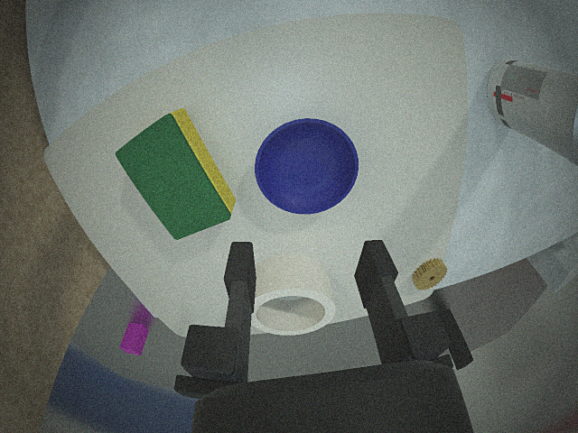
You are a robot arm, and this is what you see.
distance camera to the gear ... 268 millimeters
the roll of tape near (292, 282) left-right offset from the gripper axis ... left: 3 millimeters
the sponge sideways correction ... left: 90 millimeters
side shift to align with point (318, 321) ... right: 28 millimeters
